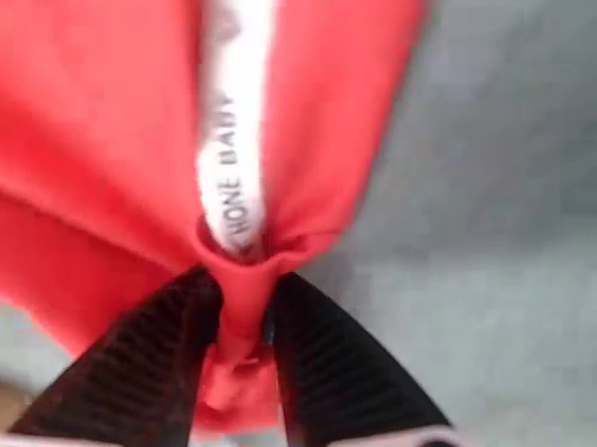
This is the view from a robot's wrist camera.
In the real scene, the surface at (384, 330) and the surface at (458, 271) are separated by 0.037 meters, point to point.
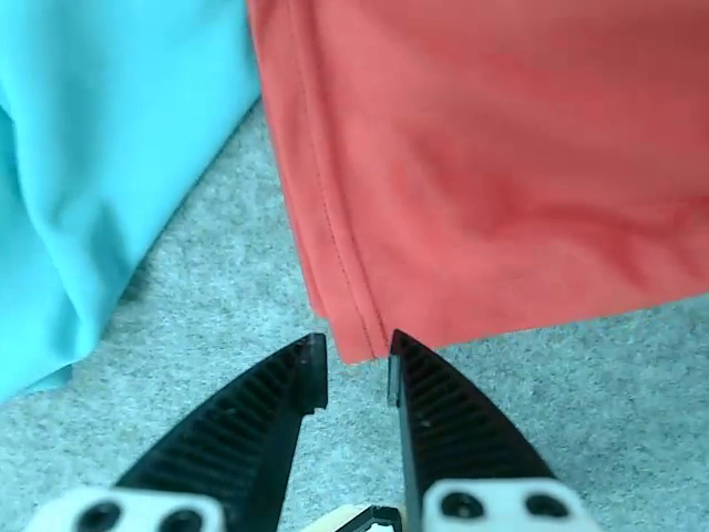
In the real scene, the surface at (472, 387) and the surface at (381, 23) are separated by 0.103 meters, point to point.
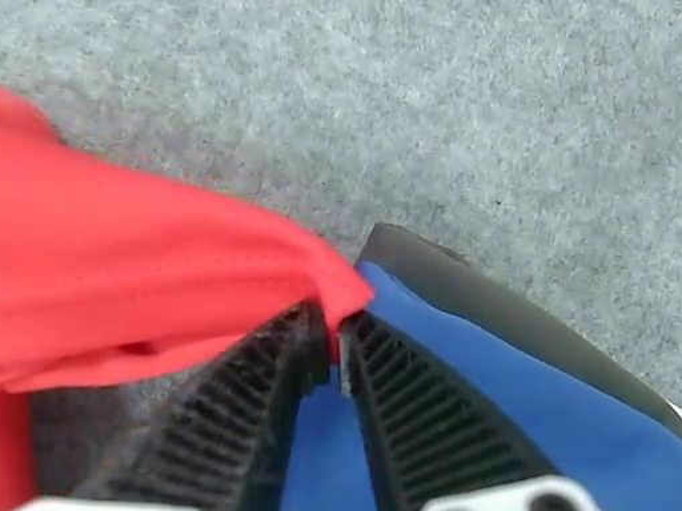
In the real scene, the surface at (236, 27) and the surface at (271, 19) are separated by 0.012 meters, point to point.
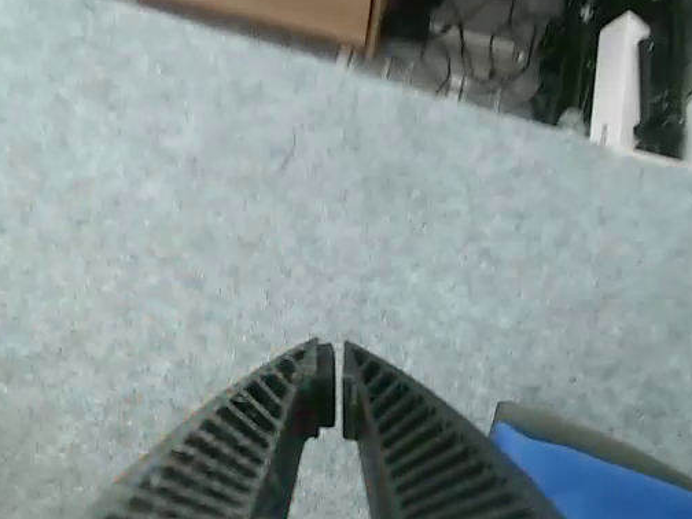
In the real scene, the surface at (635, 184) and the surface at (39, 25) are separated by 0.373 meters, point to point.
